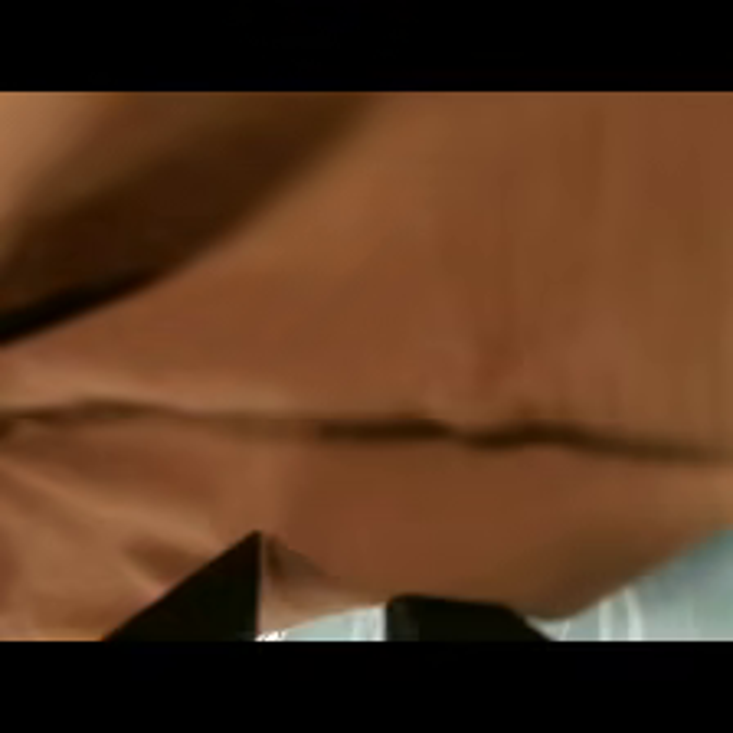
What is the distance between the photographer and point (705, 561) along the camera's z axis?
5.47 inches

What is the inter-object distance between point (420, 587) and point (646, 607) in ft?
0.149

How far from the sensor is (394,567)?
181mm

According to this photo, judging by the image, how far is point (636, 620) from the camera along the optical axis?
151 mm

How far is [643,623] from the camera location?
0.150 meters

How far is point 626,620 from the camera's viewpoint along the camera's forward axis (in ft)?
0.500

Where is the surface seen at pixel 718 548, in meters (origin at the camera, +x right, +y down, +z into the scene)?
(0.073, 0.026, 0.137)

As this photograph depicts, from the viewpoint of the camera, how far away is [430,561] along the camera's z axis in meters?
0.170

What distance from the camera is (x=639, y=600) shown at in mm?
149

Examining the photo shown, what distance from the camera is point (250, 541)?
0.186 m

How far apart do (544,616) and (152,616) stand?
0.083 m

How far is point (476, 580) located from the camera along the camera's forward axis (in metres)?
0.164

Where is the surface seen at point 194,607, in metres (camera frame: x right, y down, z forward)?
(-0.024, 0.038, 0.143)

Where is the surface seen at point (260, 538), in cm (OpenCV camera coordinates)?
(-1.5, 3.4, 19.2)

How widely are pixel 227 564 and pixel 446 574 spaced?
0.160 feet
